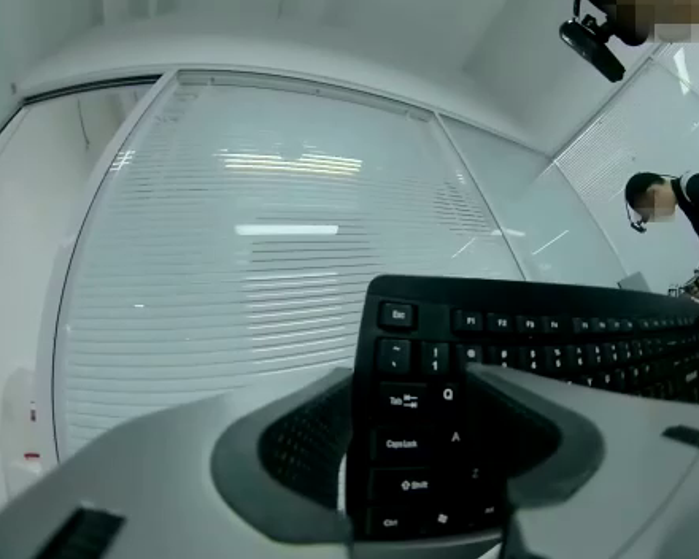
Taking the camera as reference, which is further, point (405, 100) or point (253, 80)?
point (405, 100)

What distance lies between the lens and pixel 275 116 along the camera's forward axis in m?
0.756

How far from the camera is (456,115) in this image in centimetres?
105.6

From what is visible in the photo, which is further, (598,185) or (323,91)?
(598,185)

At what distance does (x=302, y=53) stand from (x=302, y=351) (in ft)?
4.587

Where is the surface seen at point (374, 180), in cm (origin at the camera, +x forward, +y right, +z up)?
(71.8, 7.0, 31.5)

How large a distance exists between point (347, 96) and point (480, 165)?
70.3 centimetres

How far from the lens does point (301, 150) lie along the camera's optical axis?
705mm

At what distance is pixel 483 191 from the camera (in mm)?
821

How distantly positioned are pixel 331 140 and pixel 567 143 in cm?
185.0

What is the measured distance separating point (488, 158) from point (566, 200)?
2.204ft

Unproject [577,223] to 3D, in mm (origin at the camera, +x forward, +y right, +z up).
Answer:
(973, 1314, 309)

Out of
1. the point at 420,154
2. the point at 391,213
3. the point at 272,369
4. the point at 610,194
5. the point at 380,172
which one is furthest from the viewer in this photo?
the point at 610,194

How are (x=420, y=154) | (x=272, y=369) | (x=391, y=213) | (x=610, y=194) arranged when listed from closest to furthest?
(x=272, y=369) < (x=391, y=213) < (x=420, y=154) < (x=610, y=194)

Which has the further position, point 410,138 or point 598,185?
point 598,185

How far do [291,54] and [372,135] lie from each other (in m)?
0.693

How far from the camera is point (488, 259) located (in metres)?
0.670

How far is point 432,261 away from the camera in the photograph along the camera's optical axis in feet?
2.045

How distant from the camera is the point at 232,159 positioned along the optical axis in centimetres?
62.1

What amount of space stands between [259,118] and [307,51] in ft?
2.247

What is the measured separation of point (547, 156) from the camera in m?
1.314

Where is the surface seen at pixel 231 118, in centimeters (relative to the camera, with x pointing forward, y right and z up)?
(69.6, -42.6, 52.4)

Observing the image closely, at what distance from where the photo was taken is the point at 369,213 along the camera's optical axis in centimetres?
65.0
